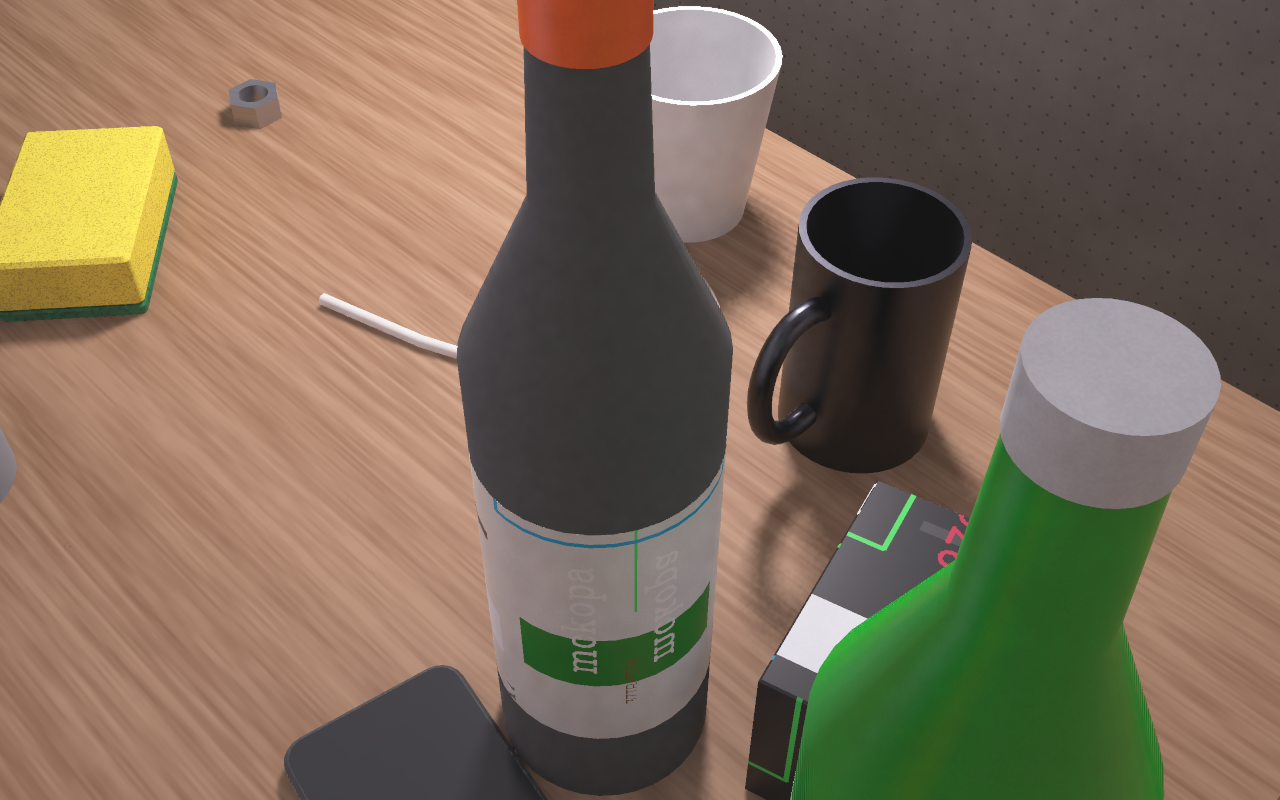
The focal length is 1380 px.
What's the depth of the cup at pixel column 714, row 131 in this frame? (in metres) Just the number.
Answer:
0.636
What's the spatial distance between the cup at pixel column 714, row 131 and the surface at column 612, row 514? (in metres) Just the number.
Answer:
0.309
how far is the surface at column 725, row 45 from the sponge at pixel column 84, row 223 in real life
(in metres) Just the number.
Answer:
0.321
